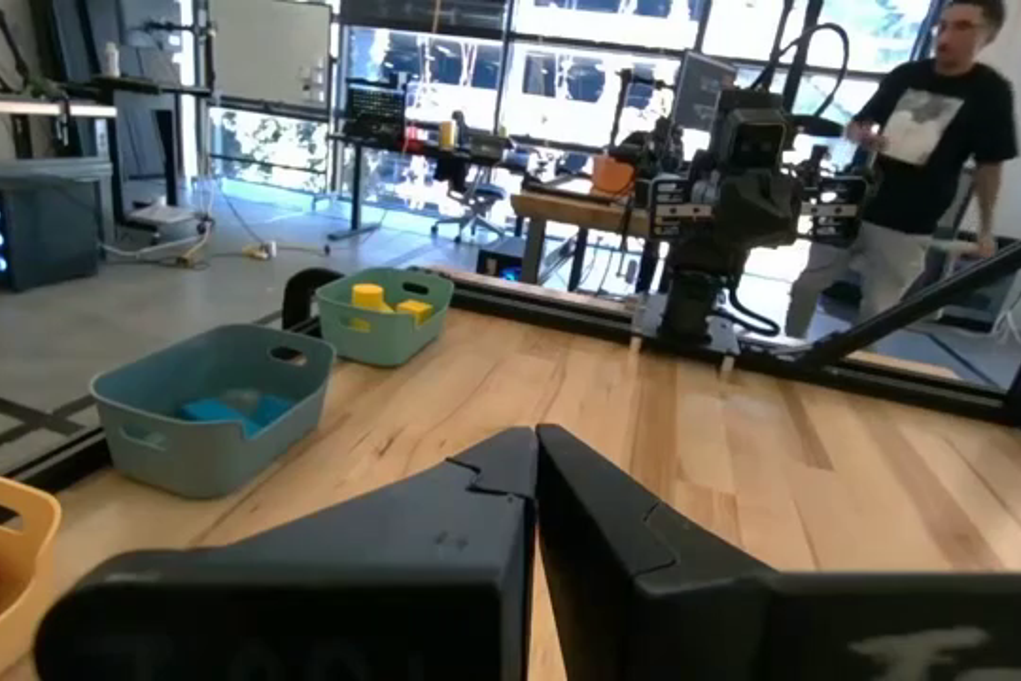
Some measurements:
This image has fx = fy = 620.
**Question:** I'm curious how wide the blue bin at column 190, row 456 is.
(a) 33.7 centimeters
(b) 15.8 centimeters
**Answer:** (b)

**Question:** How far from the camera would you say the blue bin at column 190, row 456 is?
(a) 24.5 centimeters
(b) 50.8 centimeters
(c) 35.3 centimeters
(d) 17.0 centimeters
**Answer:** (c)

